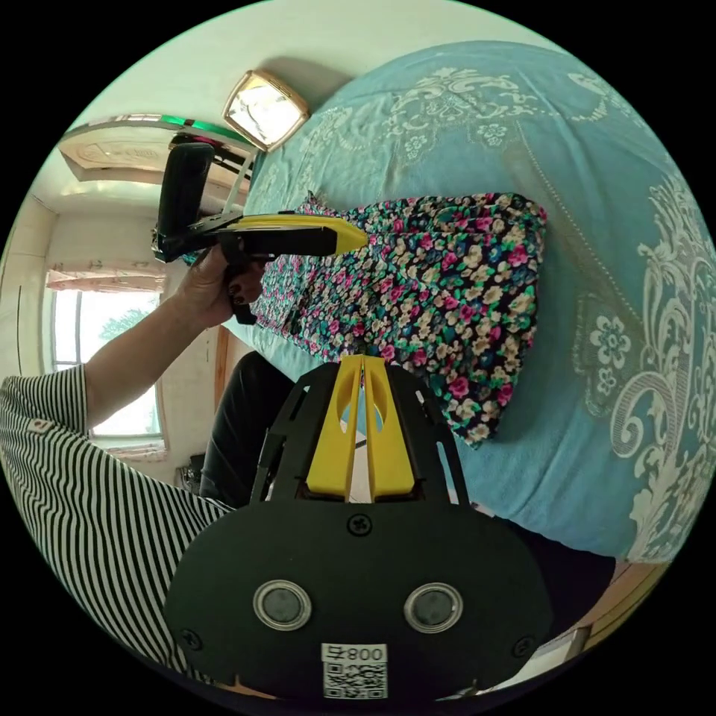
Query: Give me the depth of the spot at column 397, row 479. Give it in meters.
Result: about 0.062 m
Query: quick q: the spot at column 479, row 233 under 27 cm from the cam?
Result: yes
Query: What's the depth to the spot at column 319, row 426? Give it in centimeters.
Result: about 7.8 cm
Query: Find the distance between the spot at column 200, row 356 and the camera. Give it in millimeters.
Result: about 2645 mm
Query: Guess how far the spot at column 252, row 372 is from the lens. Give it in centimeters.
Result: about 43.5 cm
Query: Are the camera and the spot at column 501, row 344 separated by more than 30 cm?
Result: no
